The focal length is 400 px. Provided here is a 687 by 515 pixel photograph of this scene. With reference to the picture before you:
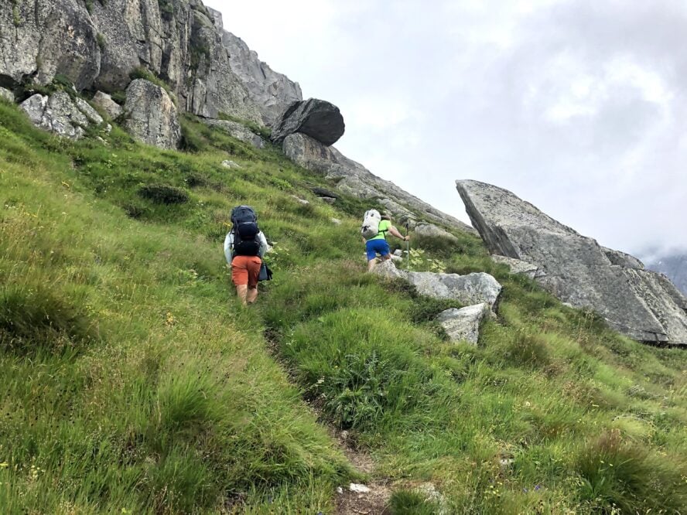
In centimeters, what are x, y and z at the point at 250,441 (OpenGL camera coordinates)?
(-82, -163, -350)

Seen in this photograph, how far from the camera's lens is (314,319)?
288 inches

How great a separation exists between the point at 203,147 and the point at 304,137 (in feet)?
46.1

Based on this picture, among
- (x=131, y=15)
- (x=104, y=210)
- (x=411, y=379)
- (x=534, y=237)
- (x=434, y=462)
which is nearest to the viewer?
(x=434, y=462)

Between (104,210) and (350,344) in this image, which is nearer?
(350,344)

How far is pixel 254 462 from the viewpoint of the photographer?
3367 millimetres

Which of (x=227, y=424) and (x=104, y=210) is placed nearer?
(x=227, y=424)

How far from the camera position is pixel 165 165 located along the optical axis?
56.3 feet

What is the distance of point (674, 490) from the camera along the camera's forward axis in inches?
145

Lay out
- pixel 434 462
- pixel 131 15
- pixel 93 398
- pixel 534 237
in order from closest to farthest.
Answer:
pixel 93 398 → pixel 434 462 → pixel 534 237 → pixel 131 15

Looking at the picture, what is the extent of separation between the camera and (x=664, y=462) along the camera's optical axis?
3928 mm

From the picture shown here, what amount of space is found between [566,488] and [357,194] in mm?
29752

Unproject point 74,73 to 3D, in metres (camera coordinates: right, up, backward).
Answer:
(-12.27, 8.42, -18.12)

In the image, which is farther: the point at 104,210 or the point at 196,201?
the point at 196,201

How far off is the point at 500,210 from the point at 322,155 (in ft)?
71.7

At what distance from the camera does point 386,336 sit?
6.17 meters

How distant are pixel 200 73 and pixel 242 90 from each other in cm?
1211

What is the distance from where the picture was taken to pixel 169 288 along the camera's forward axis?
22.1 ft

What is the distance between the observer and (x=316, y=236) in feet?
48.1

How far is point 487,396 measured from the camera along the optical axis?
210 inches

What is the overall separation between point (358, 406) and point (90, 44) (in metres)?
22.4

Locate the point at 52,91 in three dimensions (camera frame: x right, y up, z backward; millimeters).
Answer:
(-11991, 6850, -16391)

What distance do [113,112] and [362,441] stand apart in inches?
865
